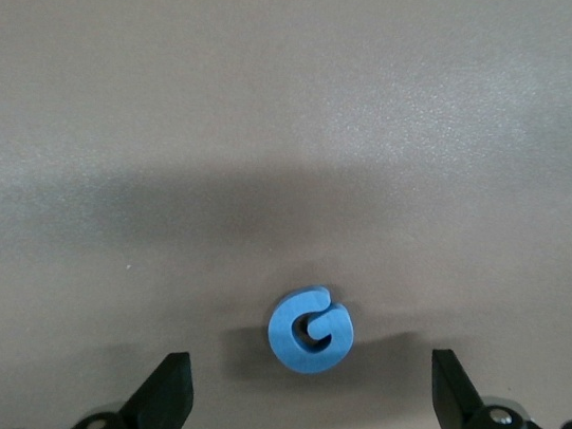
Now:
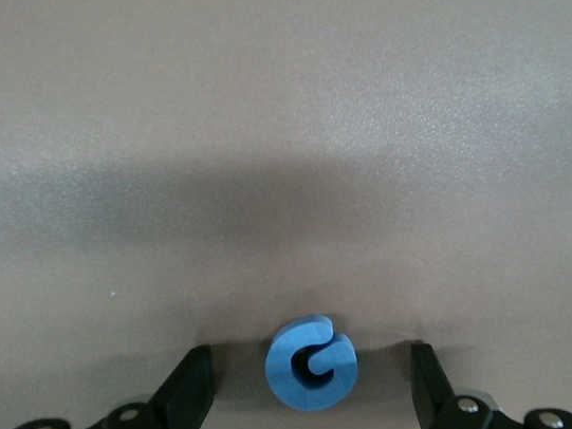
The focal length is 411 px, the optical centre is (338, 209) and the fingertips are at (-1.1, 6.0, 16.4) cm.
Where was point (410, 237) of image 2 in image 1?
[410, 231]
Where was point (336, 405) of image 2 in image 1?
[334, 369]
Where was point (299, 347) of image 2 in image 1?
[299, 314]
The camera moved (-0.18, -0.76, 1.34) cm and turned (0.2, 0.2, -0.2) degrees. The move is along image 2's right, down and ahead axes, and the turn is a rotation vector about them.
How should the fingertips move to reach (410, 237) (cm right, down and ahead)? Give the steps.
Match in image 1: (410, 231)
Lens distortion: small
Corrected for the turn = (410, 231) rotated by (-0.2, -0.2, 0.2) degrees = (408, 233)
Disparity in y = 233 - 237 = -4 px, too small to triangulate
Estimated depth ≈ 14.5 cm
Right of the camera = (x - centre x) · depth / focal length = (410 - 338) · 14.5 / 411 = 2.5 cm
Down from the camera = (y - centre y) · depth / focal length = (237 - 209) · 14.5 / 411 = 1.0 cm
Offset = (right, down, depth) - fingertips = (2.5, 1.0, 14.5) - (-1.1, 6.0, 16.4) = (3.6, -5.0, -1.9) cm
Would closing now pinch that exact spot? no
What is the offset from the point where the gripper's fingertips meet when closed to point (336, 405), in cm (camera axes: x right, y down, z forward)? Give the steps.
Match in image 1: (334, 369)
Lens distortion: small
Corrected for the turn = (334, 369) rotated by (-0.2, -0.2, 0.2) degrees = (332, 371)
Disparity in y = 371 - 405 = -34 px
Pixels from centre = 371 - 209 = 162 px
Depth = (focal length · move down - pixels from centre · move ahead) / disparity = (411 · (-0.76) - 162 · 1.34) / (-34) = (-312.36 - 217.08) / (-34) = -529.44 / (-34) = 15.6 cm
Right of the camera = (x - centre x) · depth / focal length = (336 - 338) · 15.6 / 411 = -0.1 cm
Down from the camera = (y - centre y) · depth / focal length = (405 - 209) · 15.6 / 411 = 7.4 cm
Offset = (right, down, depth) - fingertips = (-0.1, 7.4, 15.6) - (-1.1, 6.0, 16.4) = (1.0, 1.4, -0.8) cm
Would closing now pinch that exact spot? maybe
